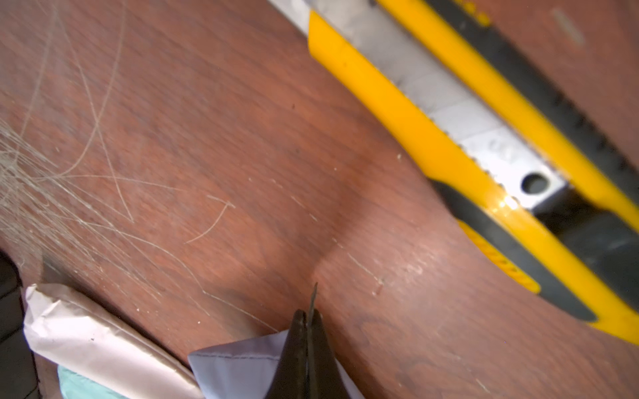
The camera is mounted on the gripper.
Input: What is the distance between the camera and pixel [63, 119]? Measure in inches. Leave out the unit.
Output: 4.5
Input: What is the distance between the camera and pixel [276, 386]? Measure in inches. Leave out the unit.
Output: 2.4
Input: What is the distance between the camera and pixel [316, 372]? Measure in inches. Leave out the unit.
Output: 2.6
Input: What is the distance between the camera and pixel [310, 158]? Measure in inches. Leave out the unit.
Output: 3.5
